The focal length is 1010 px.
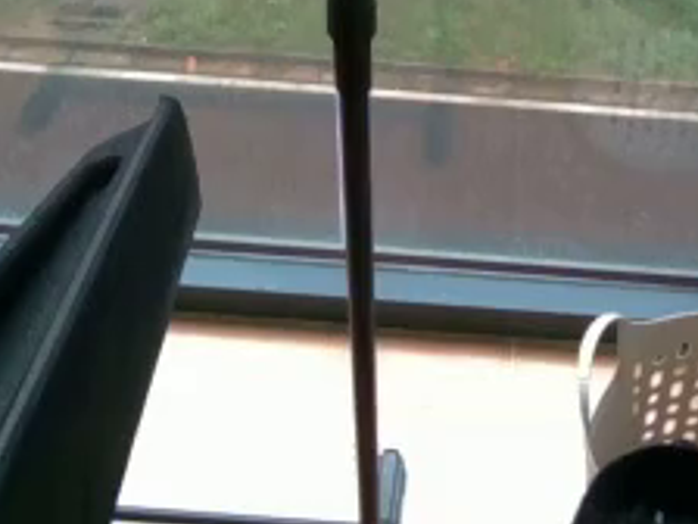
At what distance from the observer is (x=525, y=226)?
4.982 feet

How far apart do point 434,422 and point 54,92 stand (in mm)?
692

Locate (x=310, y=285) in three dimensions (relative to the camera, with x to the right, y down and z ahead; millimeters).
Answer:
(-52, 33, 1515)

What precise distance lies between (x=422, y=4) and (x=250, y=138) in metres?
0.335

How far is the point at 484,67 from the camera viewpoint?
1.320 meters

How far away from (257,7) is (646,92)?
0.525m

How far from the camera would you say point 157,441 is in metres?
1.402

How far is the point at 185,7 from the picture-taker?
1316mm

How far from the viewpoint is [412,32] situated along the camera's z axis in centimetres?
129.8

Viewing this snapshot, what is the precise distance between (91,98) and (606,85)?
2.312 ft

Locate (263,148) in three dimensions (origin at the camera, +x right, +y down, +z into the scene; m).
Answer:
(-0.118, -0.164, 1.467)

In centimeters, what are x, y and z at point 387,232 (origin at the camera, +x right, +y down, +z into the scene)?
(6.3, -4.6, 155.5)

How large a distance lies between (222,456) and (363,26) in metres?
0.850

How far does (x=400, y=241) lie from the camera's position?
156.8 cm

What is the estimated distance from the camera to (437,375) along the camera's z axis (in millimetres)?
1467

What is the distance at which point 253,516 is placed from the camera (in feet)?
4.291

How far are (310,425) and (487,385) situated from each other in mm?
257

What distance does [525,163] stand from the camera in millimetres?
1433
